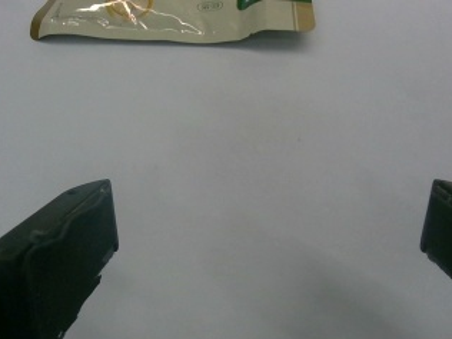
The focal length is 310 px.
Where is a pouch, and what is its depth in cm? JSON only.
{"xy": [175, 17], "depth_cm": 19.9}
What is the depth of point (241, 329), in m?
0.121
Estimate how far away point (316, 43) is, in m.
0.199
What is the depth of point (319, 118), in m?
0.171
